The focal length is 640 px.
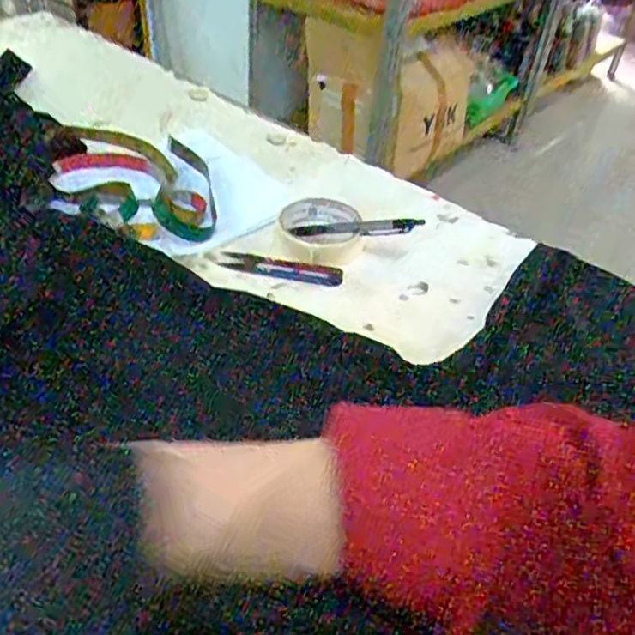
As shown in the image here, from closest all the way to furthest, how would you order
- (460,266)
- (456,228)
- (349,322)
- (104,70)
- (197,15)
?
1. (349,322)
2. (460,266)
3. (456,228)
4. (197,15)
5. (104,70)

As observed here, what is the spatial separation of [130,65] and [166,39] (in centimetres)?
9.9

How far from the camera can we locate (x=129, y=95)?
1.041 metres

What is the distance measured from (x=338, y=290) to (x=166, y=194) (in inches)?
8.40

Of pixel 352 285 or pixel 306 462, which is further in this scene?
pixel 352 285

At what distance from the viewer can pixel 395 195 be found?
0.755 m

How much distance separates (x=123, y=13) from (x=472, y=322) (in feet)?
2.574

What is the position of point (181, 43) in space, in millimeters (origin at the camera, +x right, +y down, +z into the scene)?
(-196, -395, 922)

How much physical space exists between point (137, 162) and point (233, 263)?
0.208 m

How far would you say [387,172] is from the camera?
0.734 meters

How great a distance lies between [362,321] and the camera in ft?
1.822

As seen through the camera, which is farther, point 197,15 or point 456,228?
point 197,15

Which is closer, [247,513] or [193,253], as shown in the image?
[247,513]

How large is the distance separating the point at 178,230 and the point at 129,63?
544 mm

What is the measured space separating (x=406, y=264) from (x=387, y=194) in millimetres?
183

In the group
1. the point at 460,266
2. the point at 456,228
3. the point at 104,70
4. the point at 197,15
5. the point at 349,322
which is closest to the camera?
the point at 349,322

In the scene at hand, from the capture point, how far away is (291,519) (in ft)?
0.806

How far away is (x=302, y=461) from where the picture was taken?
0.247 metres

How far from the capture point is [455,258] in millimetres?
621

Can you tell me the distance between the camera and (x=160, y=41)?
96.3cm

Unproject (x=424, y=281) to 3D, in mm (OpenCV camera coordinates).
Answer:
(98, -33, 590)

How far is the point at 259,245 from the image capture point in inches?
23.75

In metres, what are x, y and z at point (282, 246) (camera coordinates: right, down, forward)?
(-0.033, -0.067, 0.602)
